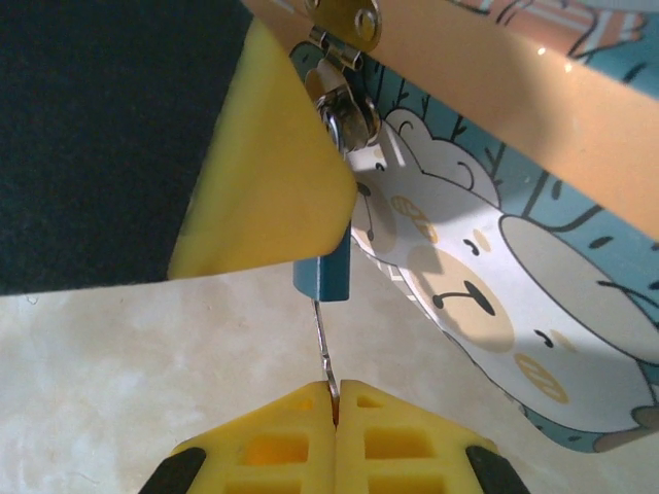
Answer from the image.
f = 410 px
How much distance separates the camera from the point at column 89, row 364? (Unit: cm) 16.2 cm
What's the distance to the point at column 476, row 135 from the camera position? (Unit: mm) 64 mm
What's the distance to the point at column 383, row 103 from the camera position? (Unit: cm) 7.8 cm
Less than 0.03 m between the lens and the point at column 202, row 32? no
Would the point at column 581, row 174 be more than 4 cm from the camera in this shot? yes
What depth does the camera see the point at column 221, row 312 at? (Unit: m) 0.160 m
